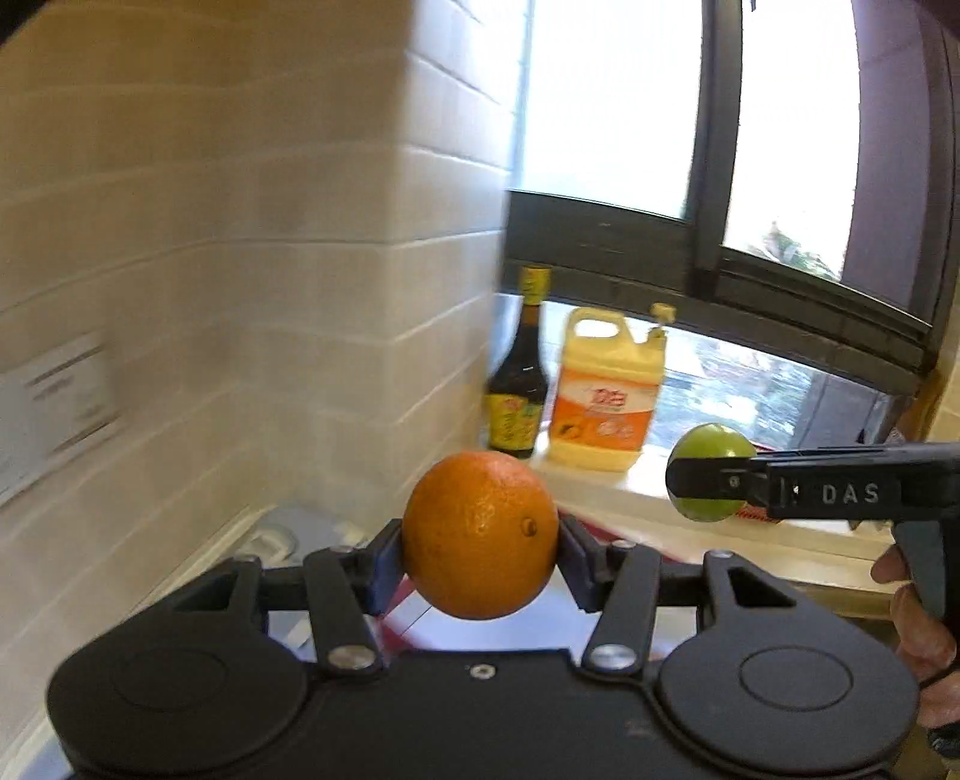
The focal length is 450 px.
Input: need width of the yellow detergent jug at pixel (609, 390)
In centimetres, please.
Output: 14.0 centimetres
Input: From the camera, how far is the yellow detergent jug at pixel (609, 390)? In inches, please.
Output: 22.7 inches
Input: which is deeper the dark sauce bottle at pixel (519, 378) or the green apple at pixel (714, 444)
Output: The dark sauce bottle
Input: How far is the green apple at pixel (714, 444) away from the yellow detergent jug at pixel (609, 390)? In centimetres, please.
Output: 39.1 centimetres
